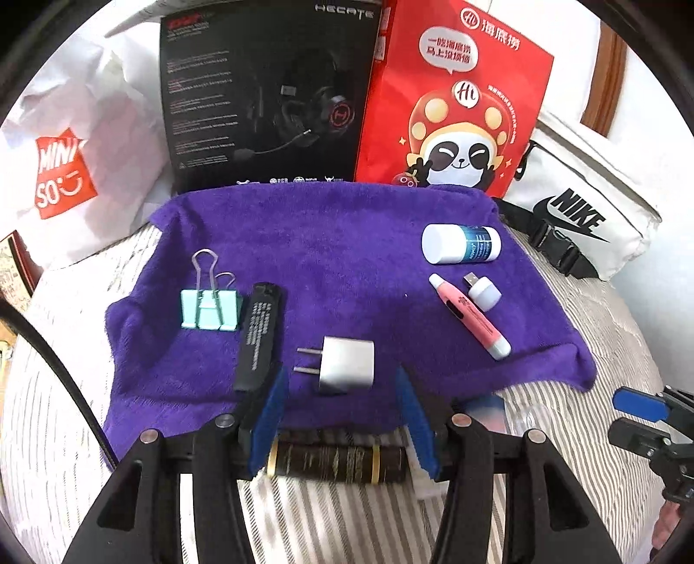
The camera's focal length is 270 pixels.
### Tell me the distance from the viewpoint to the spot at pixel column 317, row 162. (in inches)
Approx. 10.2 inches

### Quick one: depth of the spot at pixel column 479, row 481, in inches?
Approx. 1.9 inches

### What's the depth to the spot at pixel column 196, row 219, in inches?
Approx. 8.2 inches

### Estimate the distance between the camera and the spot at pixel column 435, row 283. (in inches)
Approx. 8.1 inches

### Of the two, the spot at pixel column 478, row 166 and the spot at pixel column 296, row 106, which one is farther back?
The spot at pixel column 478, row 166

